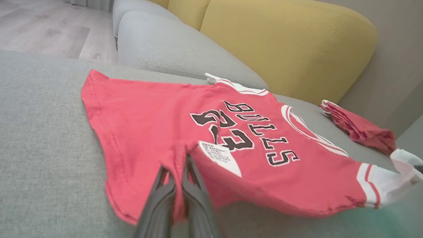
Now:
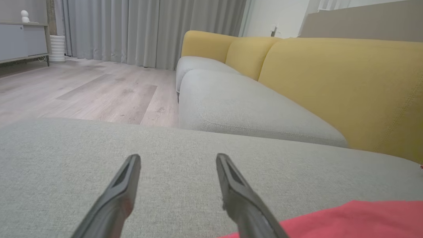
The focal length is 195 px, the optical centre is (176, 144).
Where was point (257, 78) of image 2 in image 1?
[199, 28]
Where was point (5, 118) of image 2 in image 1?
out of view
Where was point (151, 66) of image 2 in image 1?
[81, 5]
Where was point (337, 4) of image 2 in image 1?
out of view
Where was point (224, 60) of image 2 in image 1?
[166, 5]
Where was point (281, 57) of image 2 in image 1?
[221, 7]
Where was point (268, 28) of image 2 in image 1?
out of view
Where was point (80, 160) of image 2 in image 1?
[10, 86]
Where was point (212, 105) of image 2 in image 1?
[154, 47]
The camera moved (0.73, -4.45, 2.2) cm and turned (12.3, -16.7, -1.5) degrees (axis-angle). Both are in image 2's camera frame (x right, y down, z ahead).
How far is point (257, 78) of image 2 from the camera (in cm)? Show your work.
Same point in image 1: (199, 28)
Lens distortion: small
Corrected for the turn = (199, 28) rotated by (-12.3, 16.7, 1.5) degrees = (258, 74)
Parallax in y = 74 - 78 = -4 px, too small to triangulate
Depth ~ 162.1 cm
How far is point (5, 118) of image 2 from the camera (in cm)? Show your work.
Same point in image 1: out of view, so can't triangulate
Depth ~ 114.9 cm
